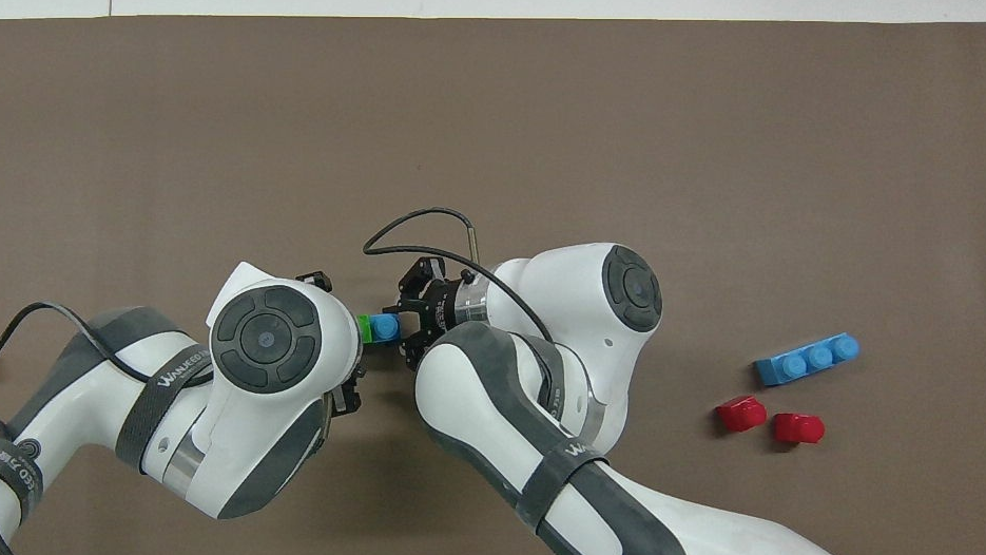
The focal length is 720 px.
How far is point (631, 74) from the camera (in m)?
0.889
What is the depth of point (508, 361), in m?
0.511
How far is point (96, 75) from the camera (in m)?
0.888
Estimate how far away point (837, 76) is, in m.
0.889
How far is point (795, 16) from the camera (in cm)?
90.1
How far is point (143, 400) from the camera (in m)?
0.481
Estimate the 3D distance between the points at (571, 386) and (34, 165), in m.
0.711
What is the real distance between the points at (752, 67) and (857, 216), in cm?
22.3
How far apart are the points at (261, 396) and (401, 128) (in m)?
0.525
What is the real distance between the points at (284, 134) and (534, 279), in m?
0.440
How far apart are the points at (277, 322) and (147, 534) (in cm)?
50.1
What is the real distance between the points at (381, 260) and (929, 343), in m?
0.653
